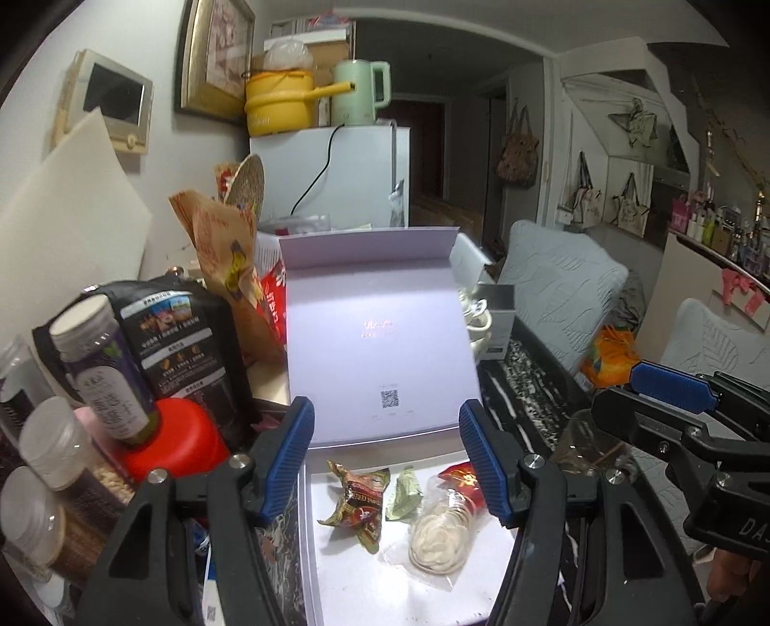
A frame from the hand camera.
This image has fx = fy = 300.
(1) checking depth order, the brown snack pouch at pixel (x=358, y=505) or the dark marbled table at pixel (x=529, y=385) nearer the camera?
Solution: brown snack pouch
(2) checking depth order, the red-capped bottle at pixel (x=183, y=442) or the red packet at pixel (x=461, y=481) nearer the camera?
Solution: red-capped bottle
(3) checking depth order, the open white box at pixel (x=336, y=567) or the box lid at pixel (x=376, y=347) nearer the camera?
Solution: open white box
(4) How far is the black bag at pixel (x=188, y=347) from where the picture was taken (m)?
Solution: 0.257
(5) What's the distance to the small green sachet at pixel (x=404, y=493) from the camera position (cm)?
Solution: 27.8
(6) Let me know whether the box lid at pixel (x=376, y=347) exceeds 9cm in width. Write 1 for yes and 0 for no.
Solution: 1
